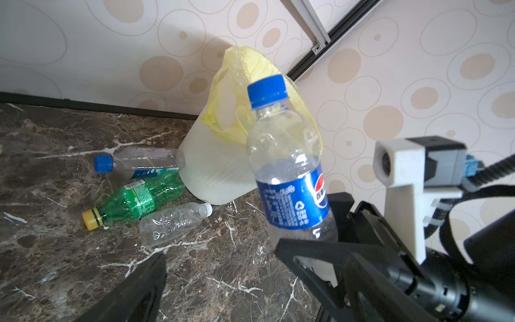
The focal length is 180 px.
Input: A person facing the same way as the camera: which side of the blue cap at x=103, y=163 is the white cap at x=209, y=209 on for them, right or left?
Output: Right
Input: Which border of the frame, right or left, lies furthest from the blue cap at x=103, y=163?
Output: Right
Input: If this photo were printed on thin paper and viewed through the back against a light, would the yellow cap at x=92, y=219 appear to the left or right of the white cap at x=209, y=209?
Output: Right
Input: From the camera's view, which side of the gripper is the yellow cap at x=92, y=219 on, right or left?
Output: Left
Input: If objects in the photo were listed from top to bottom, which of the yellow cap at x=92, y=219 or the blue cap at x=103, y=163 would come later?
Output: The yellow cap
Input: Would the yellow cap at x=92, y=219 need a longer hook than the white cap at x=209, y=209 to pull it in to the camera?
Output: No
